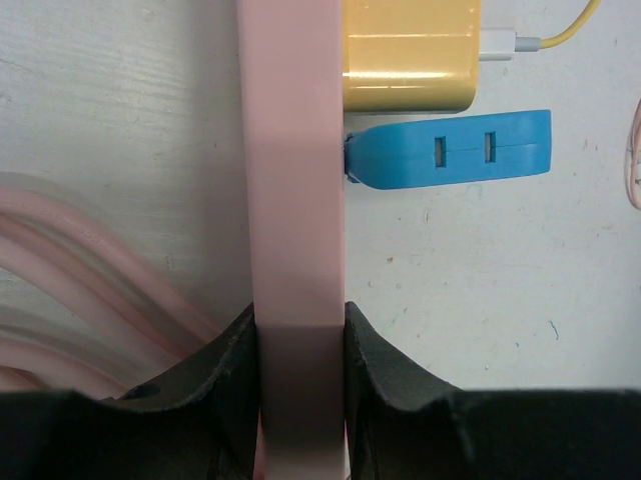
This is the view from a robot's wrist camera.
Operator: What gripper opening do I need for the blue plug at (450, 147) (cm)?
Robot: Roughly 1.6 cm.
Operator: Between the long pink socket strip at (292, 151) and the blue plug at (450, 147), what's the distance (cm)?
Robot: Roughly 4.0 cm.
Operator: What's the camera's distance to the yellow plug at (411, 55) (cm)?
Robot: Roughly 11.2 cm.
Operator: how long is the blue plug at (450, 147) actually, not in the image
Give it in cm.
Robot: Roughly 5.4 cm.
